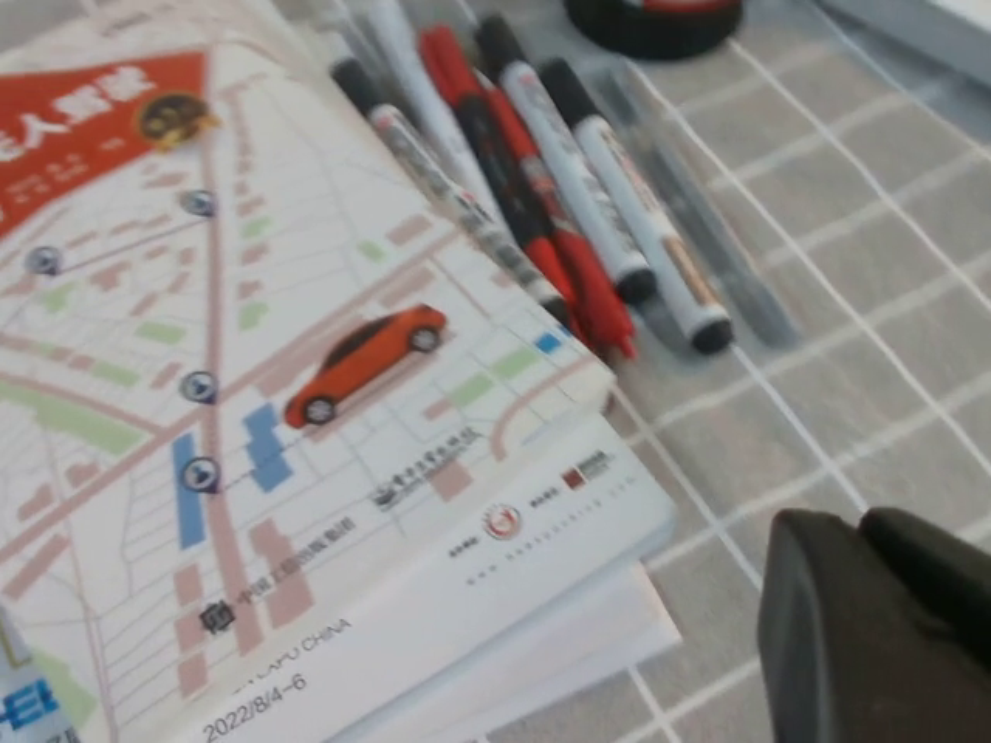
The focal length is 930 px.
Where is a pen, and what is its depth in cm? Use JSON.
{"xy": [697, 310], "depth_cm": 32.0}
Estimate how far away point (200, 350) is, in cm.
28.8
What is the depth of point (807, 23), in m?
0.423
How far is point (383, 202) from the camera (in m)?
0.321
